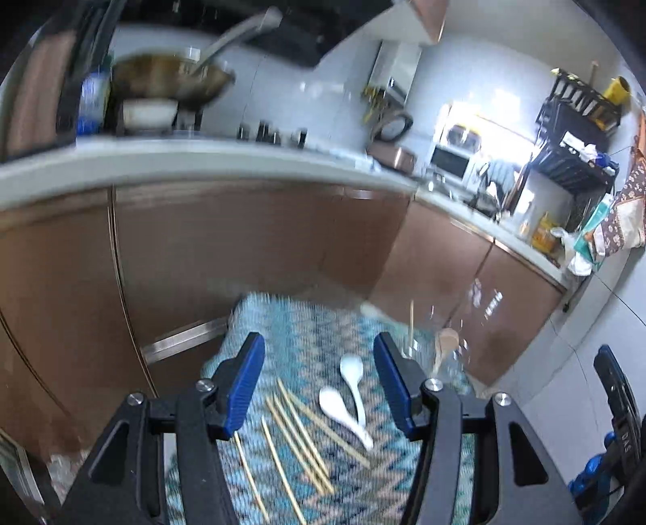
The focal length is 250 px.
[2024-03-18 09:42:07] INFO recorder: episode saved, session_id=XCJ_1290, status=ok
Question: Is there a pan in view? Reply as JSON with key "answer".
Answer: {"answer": "yes"}

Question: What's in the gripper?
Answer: Nothing, it's empty

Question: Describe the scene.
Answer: A wide-angle view of a kitchen with brown cabinets, a pale counter and white tiled walls. White spoons and several thin wooden sticks lie on a patterned blue, grey and white cloth in front of a gripper with blue pads. Cookware sits on the counter, and a black rack hangs on the wall at the right.

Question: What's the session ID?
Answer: XCJ_1290

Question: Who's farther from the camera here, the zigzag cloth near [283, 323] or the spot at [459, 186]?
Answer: The spot at [459, 186]

